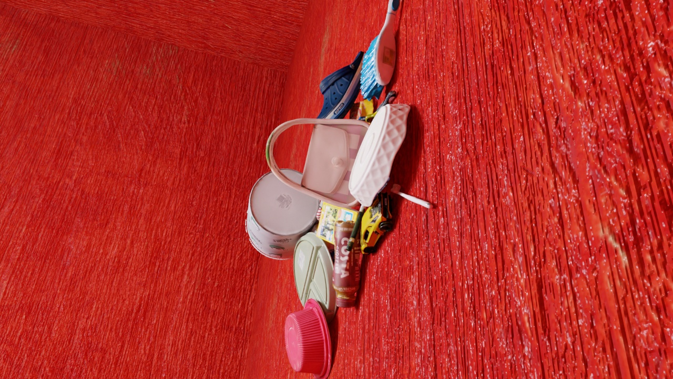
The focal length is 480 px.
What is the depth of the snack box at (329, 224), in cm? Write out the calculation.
Edge pixels: (340, 207), (331, 244)
True span ~ 8.6 cm
Span in the image = sqrt((340 - 331)**2 + (244 - 207)**2) = 38 px
Depth = focal length * true span / span in the image = 480 * 8.6 / 38 = 108.6 cm
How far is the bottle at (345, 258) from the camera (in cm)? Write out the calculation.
Edge pixels: (348, 221), (345, 307)
True span ~ 17.7 cm
Span in the image = sqrt((348 - 345)**2 + (307 - 221)**2) = 86 px
Depth = focal length * true span / span in the image = 480 * 17.7 / 86 = 98.8 cm
